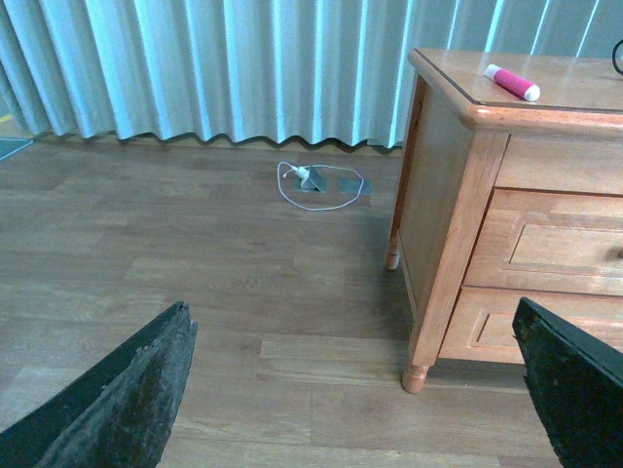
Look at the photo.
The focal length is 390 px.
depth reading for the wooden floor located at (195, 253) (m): 1.04
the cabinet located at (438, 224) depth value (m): 0.53
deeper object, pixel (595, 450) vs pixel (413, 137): pixel (413, 137)
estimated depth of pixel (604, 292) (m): 0.52
